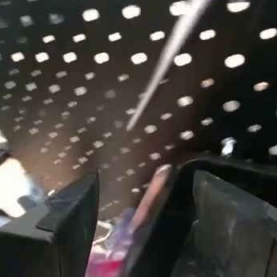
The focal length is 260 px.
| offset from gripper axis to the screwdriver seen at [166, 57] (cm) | right by 1.1; up by 4.6 |
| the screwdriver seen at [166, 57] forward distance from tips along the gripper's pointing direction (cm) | 3.8 |
